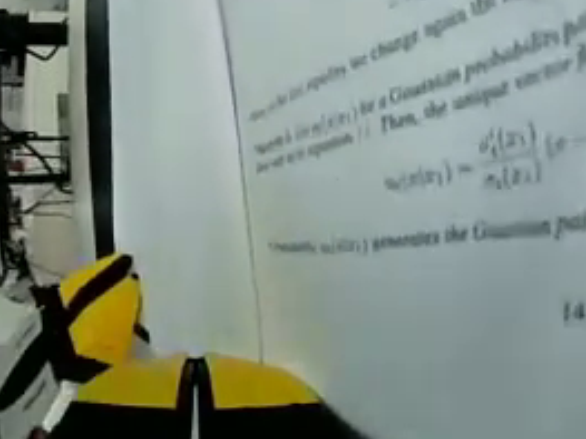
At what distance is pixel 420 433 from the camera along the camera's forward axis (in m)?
0.065

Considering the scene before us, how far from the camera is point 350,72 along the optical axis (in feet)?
0.242

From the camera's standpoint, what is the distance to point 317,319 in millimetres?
91

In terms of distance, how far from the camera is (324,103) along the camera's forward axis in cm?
8.1

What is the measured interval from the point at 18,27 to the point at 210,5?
553 millimetres

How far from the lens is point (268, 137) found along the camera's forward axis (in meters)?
0.099

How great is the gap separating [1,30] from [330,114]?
23.52 inches

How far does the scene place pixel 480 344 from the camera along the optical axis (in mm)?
56

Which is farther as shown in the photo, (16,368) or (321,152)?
(16,368)

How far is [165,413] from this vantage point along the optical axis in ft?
0.269

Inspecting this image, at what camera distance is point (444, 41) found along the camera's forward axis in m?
0.057

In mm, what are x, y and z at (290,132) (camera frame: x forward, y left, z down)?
(91, 0, -17)

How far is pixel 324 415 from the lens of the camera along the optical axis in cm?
8.7

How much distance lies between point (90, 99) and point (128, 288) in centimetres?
20.1

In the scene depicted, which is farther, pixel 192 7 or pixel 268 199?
pixel 192 7

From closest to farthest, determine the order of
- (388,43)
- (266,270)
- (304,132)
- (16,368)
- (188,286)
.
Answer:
(388,43) < (304,132) < (266,270) < (188,286) < (16,368)

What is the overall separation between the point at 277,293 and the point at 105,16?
267 millimetres

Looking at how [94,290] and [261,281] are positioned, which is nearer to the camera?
[261,281]

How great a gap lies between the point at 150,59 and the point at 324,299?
0.141m

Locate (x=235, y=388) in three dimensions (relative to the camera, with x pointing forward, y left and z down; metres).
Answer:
(0.094, 0.011, 0.036)

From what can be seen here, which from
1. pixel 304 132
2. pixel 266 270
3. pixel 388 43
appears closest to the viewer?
pixel 388 43

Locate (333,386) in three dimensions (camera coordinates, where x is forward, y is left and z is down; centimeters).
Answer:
(8.8, -0.9, 3.2)

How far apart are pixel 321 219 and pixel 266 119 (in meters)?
0.028
